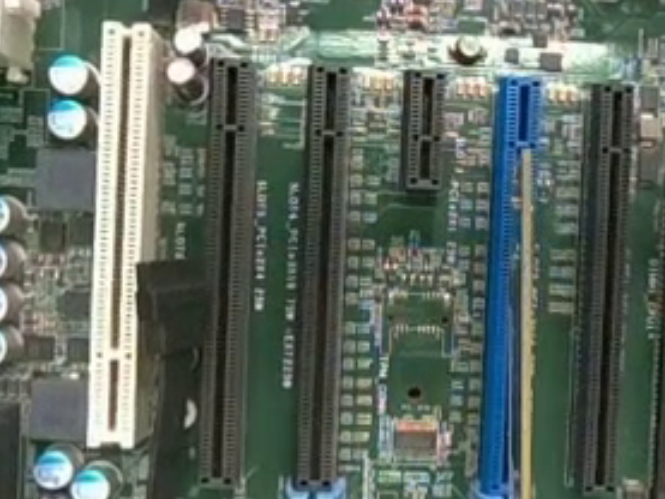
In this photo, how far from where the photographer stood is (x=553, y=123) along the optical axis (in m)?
0.210

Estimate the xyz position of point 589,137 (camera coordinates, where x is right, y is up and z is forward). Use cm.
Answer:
(5.6, 2.5, 20.2)

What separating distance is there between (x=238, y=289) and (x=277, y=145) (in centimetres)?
3.3

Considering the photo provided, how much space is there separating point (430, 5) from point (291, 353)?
0.083m

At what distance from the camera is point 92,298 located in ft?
0.655

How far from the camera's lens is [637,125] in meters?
0.208

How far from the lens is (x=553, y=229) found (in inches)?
8.25

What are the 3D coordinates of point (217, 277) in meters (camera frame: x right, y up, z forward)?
(-0.023, -0.006, 0.204)

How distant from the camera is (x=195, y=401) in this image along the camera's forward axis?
0.208m

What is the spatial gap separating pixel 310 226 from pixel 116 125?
0.044 metres

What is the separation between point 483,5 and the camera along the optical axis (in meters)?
0.211

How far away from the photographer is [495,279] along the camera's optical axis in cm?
20.2

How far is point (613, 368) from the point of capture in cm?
20.0

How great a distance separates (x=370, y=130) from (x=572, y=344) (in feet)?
0.216
